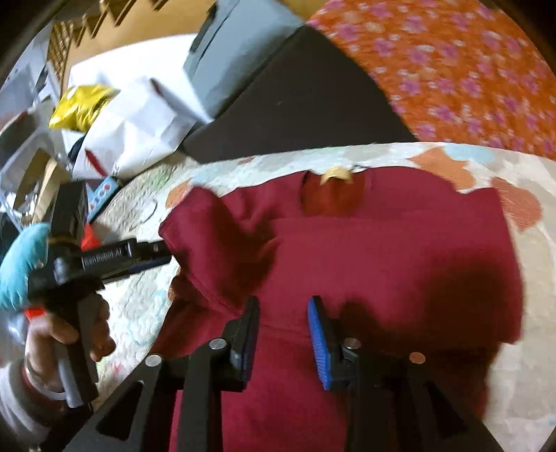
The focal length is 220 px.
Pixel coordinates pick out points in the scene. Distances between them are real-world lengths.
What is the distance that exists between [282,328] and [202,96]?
1.897ft

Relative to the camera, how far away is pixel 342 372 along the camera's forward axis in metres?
0.062

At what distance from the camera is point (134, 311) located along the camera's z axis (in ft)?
0.945

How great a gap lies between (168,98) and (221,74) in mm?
415

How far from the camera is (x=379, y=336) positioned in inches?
4.64

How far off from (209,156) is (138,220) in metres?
0.278

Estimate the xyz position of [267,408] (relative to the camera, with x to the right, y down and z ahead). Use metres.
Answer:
(-0.008, 0.133, 0.117)

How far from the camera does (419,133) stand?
0.296m

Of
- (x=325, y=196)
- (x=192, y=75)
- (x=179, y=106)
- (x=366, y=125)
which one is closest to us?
(x=325, y=196)

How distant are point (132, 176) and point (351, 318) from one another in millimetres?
788

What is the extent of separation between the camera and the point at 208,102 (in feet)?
1.578

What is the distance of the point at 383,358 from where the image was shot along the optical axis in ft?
0.216

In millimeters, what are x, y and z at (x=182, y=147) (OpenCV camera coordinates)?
(-319, -271, 647)

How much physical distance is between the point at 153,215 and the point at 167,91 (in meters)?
0.524

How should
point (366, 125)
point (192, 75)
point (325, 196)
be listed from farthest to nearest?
point (192, 75)
point (366, 125)
point (325, 196)

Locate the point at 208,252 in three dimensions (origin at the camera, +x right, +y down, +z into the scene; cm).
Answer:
(-6.4, 2.4, 19.2)

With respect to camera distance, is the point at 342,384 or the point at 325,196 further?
the point at 325,196

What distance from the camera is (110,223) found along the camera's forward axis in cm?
53.6

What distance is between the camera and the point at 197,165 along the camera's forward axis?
0.636m

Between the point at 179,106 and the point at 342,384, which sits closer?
the point at 342,384

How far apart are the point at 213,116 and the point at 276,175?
0.302 m

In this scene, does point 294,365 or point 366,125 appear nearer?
point 294,365

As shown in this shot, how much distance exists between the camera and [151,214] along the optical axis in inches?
19.83
